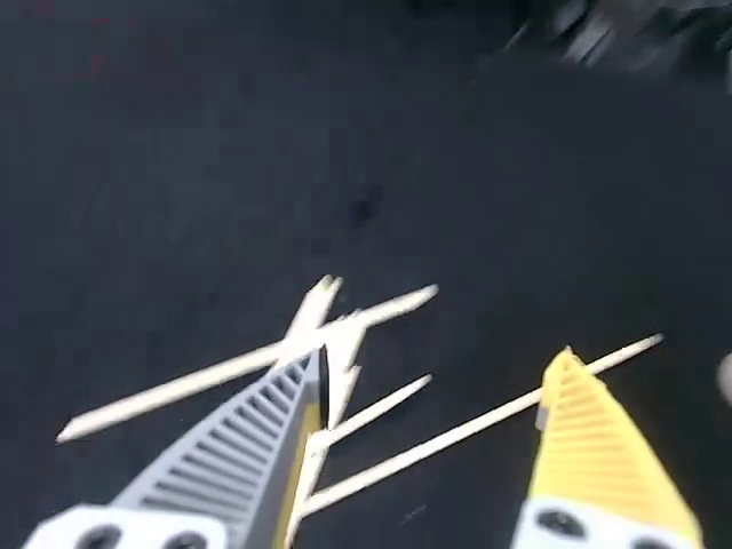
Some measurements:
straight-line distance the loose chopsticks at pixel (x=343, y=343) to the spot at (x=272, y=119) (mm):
152
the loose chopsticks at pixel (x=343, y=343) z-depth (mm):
279
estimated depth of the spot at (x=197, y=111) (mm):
332
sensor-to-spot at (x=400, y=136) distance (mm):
328
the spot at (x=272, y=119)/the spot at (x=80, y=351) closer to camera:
spot at (x=80, y=351)
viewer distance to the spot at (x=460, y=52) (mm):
353
